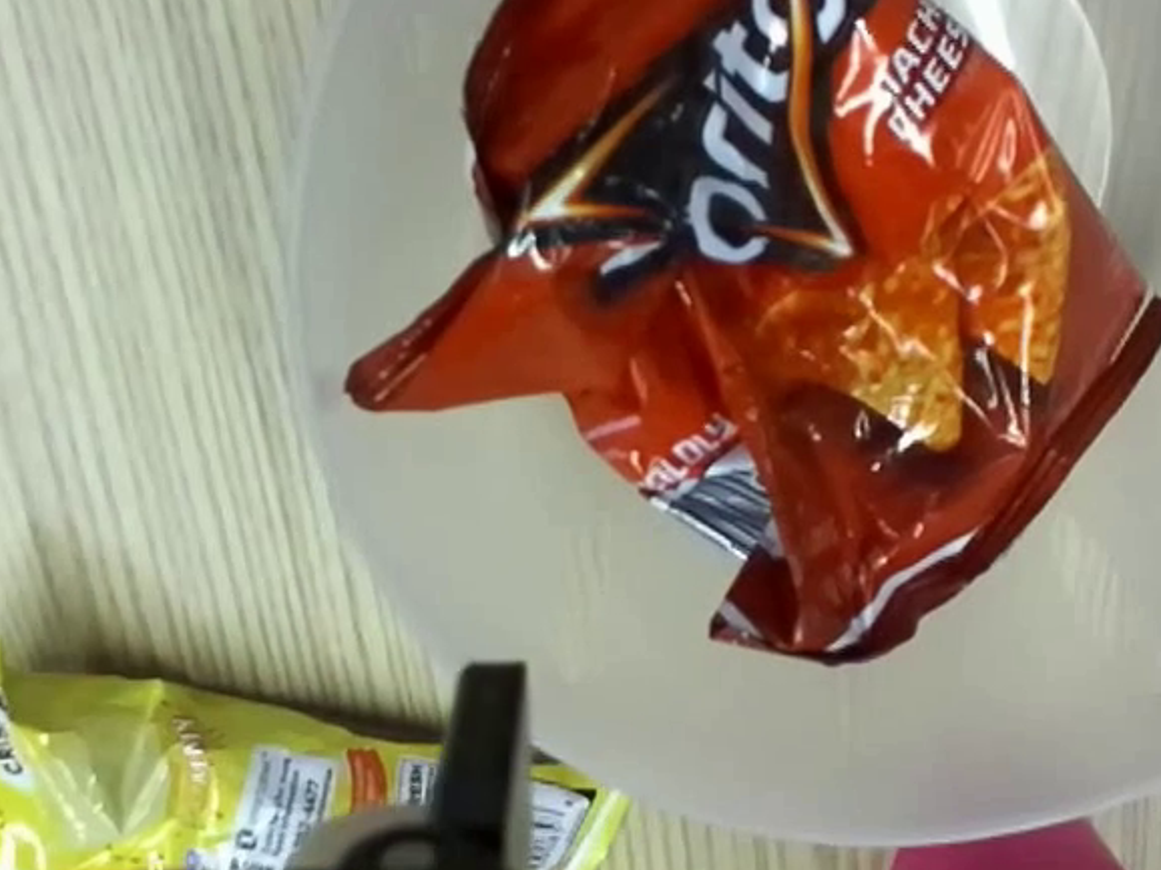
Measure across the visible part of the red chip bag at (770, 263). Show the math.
Actual span ≈ 9.2 cm
Opposite edges: (628, 482), (938, 6)
Apparent span = √((938 − 628)² + (482 − 6)²) = 568 px
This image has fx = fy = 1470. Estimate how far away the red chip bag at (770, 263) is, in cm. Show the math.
Distance from the camera = focal length × actual span ÷ apparent span = 1470 × 9.2 ÷ 568 = 23.8 cm
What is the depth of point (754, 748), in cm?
27.1
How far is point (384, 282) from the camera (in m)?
0.223
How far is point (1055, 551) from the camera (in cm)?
30.1
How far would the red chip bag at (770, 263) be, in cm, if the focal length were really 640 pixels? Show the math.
Distance from the camera = focal length × actual span ÷ apparent span = 640 × 9.2 ÷ 568 = 10.4 cm
